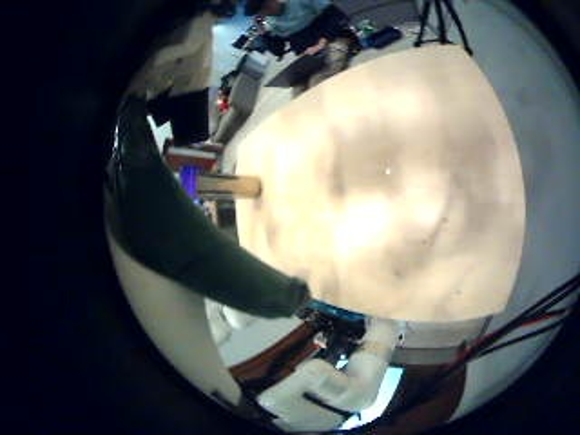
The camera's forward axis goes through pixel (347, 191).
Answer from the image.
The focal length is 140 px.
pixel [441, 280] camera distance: 23 centimetres
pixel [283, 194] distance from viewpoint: 48 centimetres
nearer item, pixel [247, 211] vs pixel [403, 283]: Pixel [403, 283]
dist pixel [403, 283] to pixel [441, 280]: 9 centimetres
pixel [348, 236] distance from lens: 34 centimetres
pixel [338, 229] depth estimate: 36 centimetres
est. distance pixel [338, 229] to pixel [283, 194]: 26 centimetres
